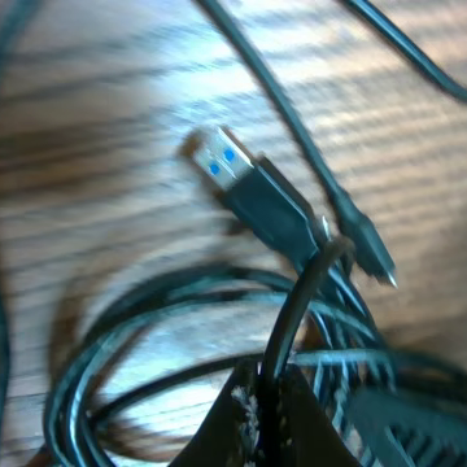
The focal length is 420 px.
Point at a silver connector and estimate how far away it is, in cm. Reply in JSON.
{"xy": [219, 155], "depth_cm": 12.9}
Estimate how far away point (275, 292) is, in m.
0.146
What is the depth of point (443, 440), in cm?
13.1
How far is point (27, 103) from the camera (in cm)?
11.0
